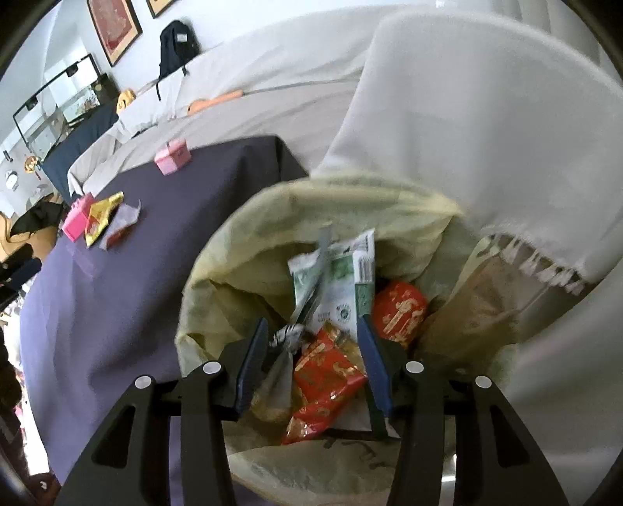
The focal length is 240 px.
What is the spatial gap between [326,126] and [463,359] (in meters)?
0.40

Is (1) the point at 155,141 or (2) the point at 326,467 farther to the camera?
(1) the point at 155,141

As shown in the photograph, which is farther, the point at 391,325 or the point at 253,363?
the point at 391,325

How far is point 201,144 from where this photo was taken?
480mm

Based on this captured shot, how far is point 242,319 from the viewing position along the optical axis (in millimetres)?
182

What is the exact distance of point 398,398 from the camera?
2.53 inches

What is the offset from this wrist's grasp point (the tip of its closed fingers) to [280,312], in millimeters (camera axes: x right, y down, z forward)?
(-28, 8, 77)

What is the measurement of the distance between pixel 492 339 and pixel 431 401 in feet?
0.27

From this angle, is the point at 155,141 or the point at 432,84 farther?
the point at 155,141

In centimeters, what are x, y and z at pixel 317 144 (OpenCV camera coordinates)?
(0.8, -18.2, 34.4)

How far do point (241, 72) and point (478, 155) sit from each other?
3.248ft

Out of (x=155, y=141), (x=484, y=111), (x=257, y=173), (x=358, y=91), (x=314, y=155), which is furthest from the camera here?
(x=155, y=141)

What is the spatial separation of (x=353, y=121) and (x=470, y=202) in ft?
0.43

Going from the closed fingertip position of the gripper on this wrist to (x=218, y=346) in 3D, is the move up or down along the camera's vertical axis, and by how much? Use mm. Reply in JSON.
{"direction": "down", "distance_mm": 23}

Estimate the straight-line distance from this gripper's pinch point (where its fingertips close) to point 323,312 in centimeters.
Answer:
3.9

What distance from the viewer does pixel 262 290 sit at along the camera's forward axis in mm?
201

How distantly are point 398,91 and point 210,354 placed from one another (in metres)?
0.24

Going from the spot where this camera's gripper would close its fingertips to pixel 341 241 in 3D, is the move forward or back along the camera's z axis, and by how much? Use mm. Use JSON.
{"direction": "forward", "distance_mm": 63}

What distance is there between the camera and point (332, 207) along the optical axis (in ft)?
0.61

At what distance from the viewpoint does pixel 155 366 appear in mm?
151

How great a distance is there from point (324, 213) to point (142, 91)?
5.924 feet

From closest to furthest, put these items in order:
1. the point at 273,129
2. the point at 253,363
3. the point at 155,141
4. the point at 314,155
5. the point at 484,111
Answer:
the point at 253,363 < the point at 484,111 < the point at 314,155 < the point at 273,129 < the point at 155,141

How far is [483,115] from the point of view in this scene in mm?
121

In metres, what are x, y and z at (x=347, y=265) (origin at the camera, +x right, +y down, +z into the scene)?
(0.026, 0.003, 0.173)

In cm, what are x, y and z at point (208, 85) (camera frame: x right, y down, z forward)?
(-49.0, -83.1, 83.4)

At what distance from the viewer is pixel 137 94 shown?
104.4 cm

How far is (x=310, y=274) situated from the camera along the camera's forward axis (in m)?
0.18
